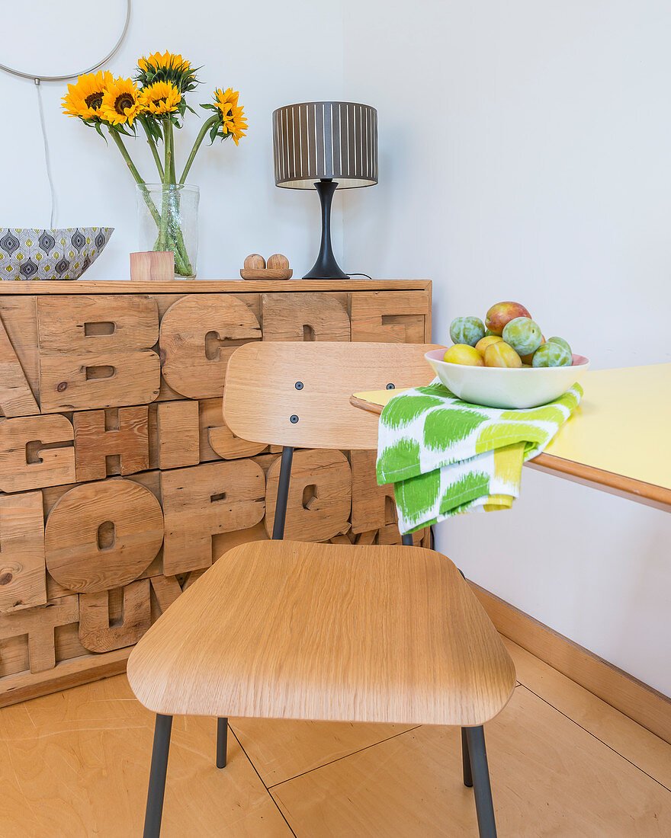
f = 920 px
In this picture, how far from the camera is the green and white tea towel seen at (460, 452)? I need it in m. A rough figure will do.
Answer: 1.26 meters
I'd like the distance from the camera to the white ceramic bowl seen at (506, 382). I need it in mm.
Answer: 1305 millimeters
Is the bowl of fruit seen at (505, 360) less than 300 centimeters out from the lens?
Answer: yes
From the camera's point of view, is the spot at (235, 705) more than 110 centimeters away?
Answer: yes
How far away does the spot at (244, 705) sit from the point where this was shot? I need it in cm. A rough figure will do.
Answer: 138 centimeters
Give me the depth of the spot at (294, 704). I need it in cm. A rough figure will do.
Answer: 138 centimeters
